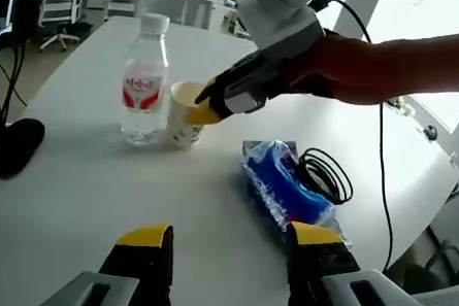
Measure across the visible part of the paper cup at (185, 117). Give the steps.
True size ≈ 9.5 cm
Endpoints: (184, 147), (187, 82)
Size in the image = sqrt((187 - 184)^2 + (147 - 82)^2) = 65 px
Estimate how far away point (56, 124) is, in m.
0.254
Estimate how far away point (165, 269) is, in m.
0.077
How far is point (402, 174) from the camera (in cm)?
50.0
